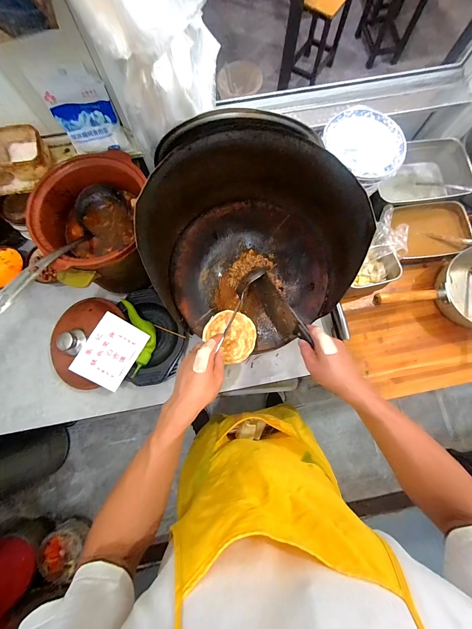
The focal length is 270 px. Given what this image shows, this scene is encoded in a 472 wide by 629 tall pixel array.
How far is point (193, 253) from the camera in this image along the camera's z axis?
64.8 cm

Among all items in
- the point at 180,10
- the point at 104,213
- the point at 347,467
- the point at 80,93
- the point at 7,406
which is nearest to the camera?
the point at 180,10

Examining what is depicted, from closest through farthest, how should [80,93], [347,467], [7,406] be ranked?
[80,93] → [7,406] → [347,467]

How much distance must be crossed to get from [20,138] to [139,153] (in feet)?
0.729

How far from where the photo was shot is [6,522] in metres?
1.237

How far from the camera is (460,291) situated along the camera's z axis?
2.261 ft

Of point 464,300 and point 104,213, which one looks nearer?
point 104,213

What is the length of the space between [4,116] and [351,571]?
2.769ft

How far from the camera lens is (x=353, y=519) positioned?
0.307 m

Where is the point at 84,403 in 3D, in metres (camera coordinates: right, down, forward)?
(-0.382, 0.225, 0.674)

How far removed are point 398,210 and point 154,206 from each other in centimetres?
62.9

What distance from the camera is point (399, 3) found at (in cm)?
176.7

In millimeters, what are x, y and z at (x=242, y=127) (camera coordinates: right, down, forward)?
(12, -343, 491)

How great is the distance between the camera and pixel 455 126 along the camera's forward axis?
0.667m

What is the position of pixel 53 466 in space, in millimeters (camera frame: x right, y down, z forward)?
(-1024, 854, 1495)

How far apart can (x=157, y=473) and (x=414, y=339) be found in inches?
25.59

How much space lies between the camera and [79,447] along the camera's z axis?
1.468m

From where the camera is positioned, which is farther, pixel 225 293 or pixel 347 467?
pixel 347 467

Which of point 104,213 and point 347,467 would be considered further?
point 347,467

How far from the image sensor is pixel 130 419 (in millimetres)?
1484

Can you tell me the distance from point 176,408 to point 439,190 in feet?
2.922

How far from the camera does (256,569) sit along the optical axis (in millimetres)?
237

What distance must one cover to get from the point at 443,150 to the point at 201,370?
0.878 meters
